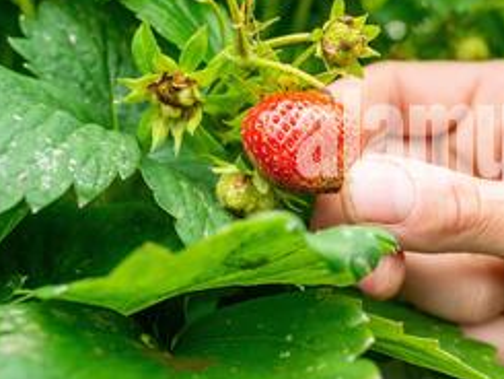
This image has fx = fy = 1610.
| depth reading for the green leaf at (233, 262) | 43.9 cm |
| the green leaf at (233, 262) maximum length | 9.5 cm |
